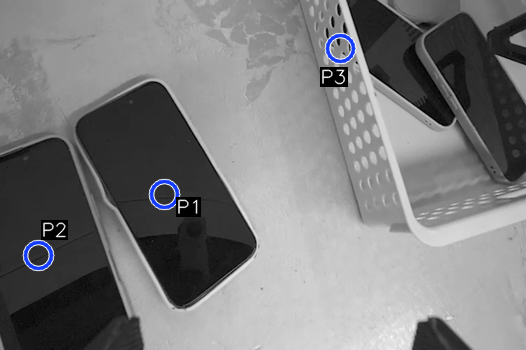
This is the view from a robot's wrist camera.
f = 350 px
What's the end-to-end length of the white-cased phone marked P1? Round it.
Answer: 15 cm
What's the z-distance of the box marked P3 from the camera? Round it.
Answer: 26 cm
